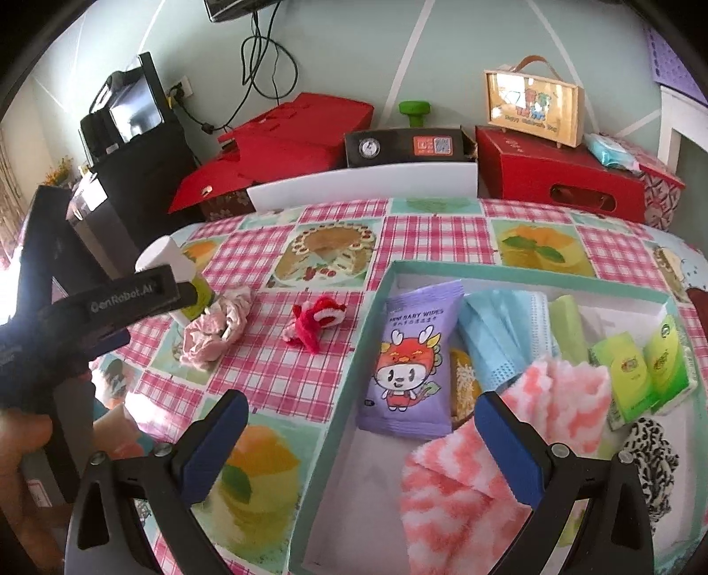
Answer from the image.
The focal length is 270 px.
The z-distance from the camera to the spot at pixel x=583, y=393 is 83 millimeters.
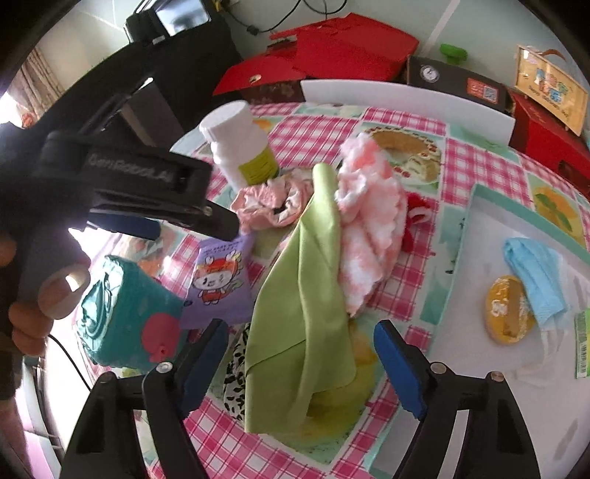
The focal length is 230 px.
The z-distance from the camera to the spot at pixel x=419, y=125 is 239 millimeters.
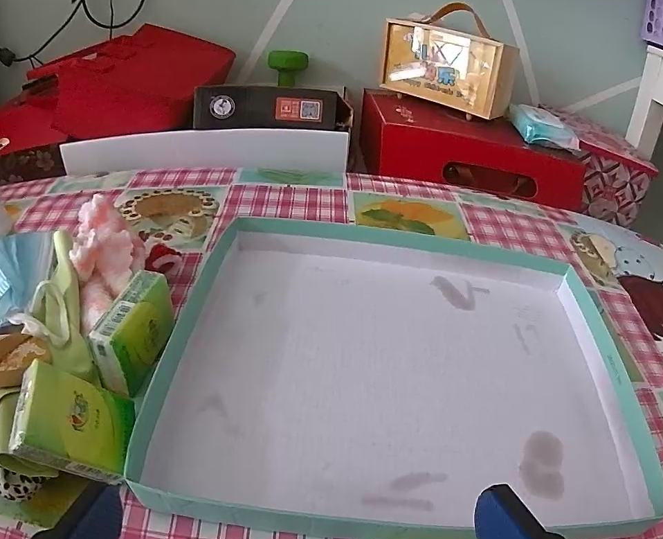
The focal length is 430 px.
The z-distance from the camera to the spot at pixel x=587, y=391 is 254 millimeters.
